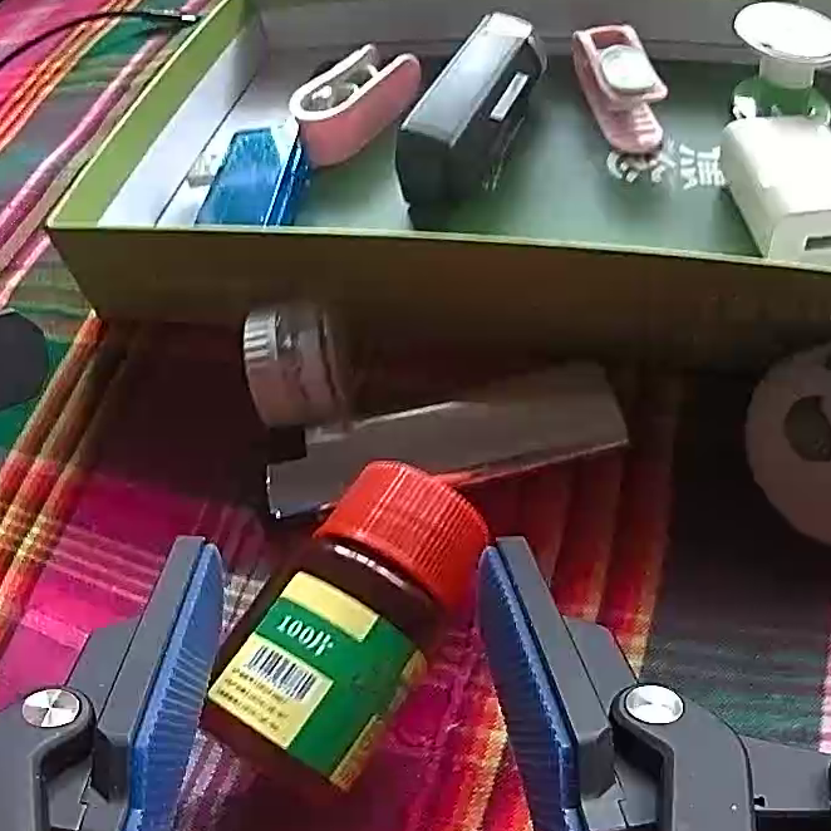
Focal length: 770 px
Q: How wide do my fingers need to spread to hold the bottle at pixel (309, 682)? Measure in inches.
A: About 1.1 inches
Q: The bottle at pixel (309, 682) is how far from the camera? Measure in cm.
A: About 11.0 centimeters
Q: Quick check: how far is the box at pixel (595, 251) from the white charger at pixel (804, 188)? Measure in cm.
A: About 6.6 centimeters
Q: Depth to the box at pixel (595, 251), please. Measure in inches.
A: About 5.6 inches
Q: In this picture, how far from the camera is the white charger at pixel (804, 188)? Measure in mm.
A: About 157 millimeters
